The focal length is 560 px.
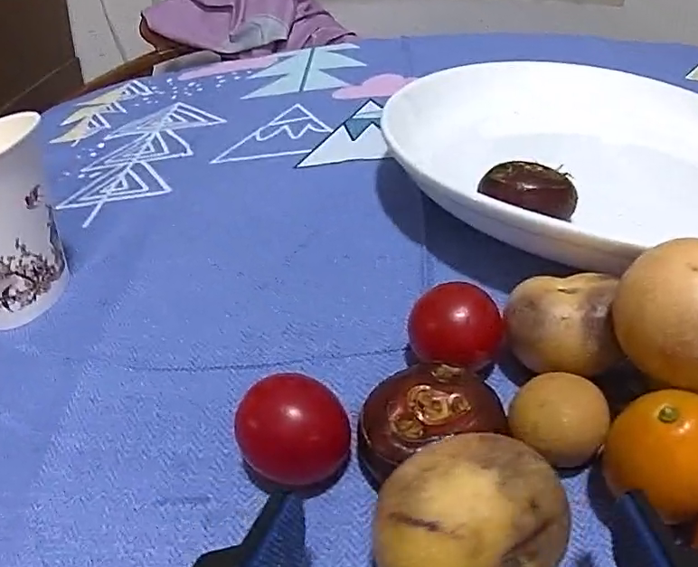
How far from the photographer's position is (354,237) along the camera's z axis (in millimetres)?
255

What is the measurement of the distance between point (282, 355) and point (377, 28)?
1270mm

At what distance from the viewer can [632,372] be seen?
0.510ft

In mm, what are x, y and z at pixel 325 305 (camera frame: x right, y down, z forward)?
(-9, 8, 217)

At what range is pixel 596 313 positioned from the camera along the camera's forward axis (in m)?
0.15

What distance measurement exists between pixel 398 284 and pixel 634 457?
0.407ft

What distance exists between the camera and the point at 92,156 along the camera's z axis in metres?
0.39

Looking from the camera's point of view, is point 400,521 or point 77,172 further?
point 77,172

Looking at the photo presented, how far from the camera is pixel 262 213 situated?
0.929 feet

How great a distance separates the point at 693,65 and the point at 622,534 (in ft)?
1.91

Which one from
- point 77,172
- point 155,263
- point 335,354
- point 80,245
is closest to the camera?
point 335,354

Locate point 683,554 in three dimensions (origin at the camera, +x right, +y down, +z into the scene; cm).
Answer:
(5.5, 4.5, 7.3)

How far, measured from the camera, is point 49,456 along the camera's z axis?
170mm

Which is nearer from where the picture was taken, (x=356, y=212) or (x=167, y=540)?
(x=167, y=540)

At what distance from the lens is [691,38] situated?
4.025 ft

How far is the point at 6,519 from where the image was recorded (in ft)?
0.49

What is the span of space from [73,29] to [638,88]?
1.35m

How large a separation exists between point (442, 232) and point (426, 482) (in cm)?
15.9

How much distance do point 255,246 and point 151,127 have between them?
0.23m

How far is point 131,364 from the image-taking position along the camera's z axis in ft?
0.66

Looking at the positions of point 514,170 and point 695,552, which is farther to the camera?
point 514,170

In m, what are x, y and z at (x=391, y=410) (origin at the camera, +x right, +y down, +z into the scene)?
(0.011, 0.034, 0.148)

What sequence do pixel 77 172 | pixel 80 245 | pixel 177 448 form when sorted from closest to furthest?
pixel 177 448 < pixel 80 245 < pixel 77 172
